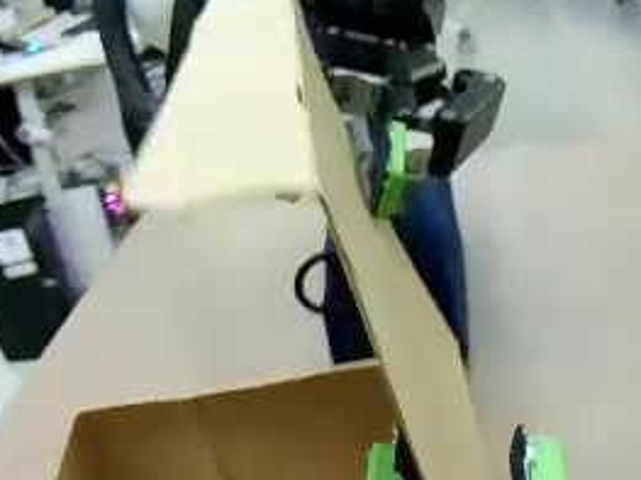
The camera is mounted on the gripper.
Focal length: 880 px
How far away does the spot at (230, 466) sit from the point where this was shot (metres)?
0.44
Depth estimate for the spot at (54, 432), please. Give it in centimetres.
56
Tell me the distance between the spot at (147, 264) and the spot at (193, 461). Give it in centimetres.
37
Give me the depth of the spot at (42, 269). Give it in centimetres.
218
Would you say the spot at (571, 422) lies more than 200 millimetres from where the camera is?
yes
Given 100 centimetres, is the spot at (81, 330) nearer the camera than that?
yes
